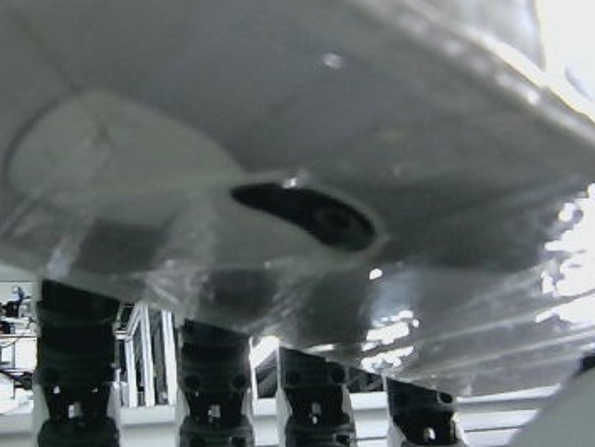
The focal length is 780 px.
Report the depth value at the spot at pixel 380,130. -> approximately 14.5cm
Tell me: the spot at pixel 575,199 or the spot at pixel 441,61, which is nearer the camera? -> the spot at pixel 441,61
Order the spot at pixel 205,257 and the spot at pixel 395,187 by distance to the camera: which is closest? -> the spot at pixel 395,187
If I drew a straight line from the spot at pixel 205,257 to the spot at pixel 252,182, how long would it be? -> approximately 3.9cm
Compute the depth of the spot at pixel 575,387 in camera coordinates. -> approximately 17.3cm
